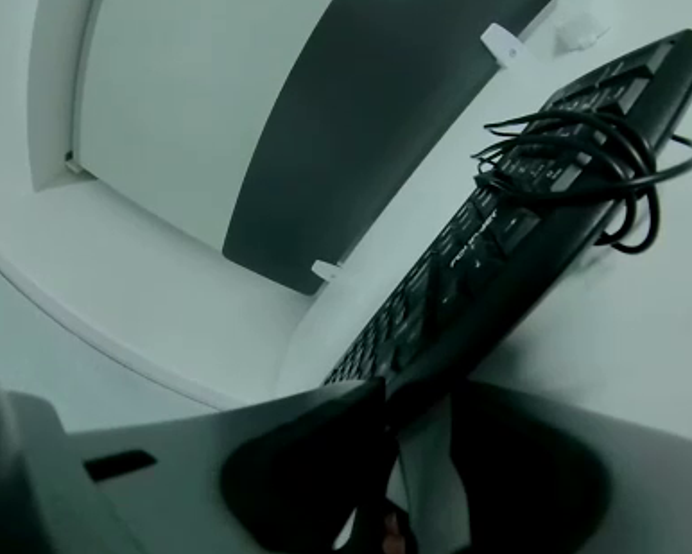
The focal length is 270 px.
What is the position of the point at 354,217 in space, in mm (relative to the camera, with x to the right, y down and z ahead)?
(13, -111, 506)

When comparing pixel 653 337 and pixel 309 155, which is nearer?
pixel 653 337

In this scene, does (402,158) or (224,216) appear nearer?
(402,158)

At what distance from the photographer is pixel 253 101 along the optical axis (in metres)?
0.55

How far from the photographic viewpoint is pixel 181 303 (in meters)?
0.77

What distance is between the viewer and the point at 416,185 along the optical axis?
385 millimetres

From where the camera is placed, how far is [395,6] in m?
0.25

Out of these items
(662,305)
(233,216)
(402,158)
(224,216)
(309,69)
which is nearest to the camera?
(662,305)

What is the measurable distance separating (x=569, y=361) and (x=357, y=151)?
411 mm

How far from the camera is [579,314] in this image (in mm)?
96

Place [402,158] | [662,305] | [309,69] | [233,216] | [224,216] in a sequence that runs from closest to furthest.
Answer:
[662,305] < [309,69] < [402,158] < [233,216] < [224,216]

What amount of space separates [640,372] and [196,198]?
36.26 inches

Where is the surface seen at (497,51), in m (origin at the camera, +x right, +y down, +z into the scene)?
(0.190, -0.311, 0.255)

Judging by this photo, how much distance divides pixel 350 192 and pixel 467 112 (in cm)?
23.8

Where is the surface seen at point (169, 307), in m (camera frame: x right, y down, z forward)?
(-0.503, 0.091, 0.747)

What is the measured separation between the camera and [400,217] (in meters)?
0.39

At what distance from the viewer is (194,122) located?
604 millimetres

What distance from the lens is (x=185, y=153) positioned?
664 millimetres

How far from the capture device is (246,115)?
1.887 feet

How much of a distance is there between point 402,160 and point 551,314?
0.37 m

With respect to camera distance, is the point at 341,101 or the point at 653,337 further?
the point at 341,101

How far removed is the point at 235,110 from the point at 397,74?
0.43m

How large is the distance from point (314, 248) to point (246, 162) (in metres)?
0.31
